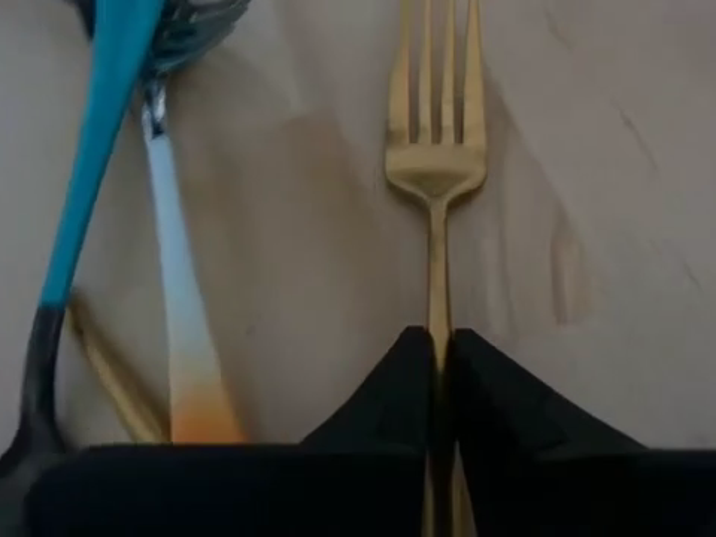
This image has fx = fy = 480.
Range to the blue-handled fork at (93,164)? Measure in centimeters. 12.3 cm
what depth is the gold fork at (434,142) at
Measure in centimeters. 12.5 cm
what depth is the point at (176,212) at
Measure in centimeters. 12.1 cm
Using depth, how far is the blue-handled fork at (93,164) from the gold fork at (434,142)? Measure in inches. 3.3 in
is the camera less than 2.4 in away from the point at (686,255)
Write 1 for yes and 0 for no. 0
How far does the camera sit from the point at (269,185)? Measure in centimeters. 12.4 cm
